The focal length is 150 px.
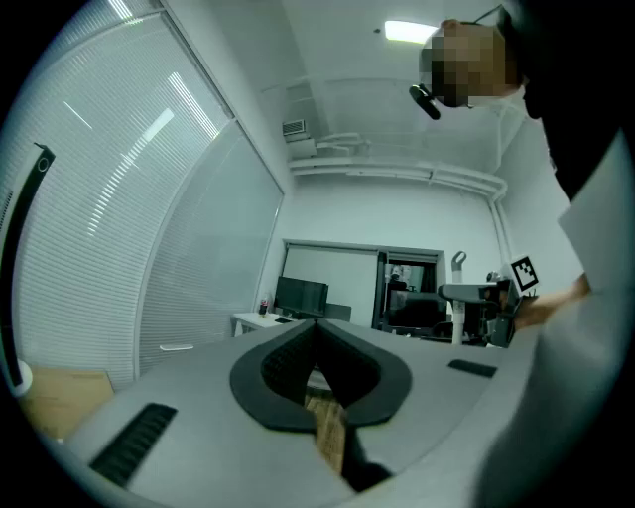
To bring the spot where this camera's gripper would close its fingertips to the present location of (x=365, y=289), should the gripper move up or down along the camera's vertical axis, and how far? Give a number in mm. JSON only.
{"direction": "down", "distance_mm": 411}

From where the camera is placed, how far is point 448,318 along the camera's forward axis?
3.781ft

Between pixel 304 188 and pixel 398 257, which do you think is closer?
pixel 398 257

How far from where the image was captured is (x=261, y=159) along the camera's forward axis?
4.531 feet

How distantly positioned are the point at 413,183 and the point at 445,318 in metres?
1.843

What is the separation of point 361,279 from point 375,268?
0.220 metres

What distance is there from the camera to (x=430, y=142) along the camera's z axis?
62.59 inches

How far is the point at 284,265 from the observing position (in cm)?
205.9

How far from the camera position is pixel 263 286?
167.5cm

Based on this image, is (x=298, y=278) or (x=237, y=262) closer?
(x=237, y=262)

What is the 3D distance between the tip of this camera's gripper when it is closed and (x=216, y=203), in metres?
1.247

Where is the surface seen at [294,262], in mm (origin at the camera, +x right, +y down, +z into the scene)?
(-304, 164, 2012)

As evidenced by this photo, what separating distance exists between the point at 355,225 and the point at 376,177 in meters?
0.906

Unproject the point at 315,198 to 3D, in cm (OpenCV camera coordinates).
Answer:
(-2.1, -75.7, 212.1)

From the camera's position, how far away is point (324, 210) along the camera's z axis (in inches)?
79.39

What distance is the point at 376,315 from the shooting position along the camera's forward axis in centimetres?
163.3

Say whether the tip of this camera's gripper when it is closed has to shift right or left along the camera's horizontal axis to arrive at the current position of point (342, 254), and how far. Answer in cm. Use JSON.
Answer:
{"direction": "right", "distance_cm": 33.1}

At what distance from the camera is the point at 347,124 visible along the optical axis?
1799 millimetres

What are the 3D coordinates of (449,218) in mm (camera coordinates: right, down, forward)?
(1801, -428, 1598)

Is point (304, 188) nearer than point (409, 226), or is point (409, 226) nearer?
point (409, 226)

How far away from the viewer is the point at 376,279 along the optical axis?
5.734 feet

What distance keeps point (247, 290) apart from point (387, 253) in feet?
5.615

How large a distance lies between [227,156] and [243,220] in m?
0.584

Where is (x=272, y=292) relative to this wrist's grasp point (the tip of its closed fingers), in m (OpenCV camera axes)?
(-0.585, 0.494, 1.761)

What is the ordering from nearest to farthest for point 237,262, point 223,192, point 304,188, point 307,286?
point 223,192
point 237,262
point 307,286
point 304,188

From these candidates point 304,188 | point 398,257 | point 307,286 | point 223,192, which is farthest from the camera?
point 304,188

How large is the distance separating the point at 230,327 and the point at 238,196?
1.225 m
